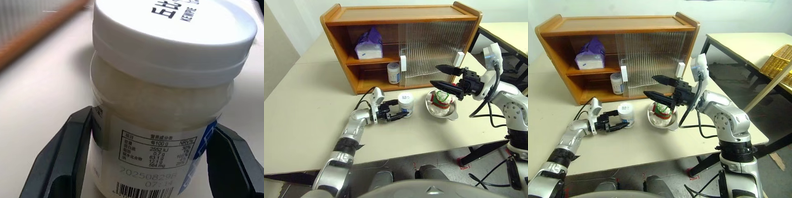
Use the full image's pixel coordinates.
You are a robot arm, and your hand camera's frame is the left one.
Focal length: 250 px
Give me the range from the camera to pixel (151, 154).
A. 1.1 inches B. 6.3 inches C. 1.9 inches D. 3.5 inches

D. 3.5 inches

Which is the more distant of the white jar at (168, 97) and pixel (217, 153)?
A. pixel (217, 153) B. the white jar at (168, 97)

A. pixel (217, 153)

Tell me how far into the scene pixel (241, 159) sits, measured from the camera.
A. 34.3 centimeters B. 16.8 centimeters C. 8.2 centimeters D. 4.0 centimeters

C. 8.2 centimeters

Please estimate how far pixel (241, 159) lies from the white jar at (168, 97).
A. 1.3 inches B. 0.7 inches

A. 1.3 inches

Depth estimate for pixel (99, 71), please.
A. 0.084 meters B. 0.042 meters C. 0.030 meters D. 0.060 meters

A. 0.084 meters

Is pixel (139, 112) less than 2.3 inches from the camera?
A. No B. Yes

A. No

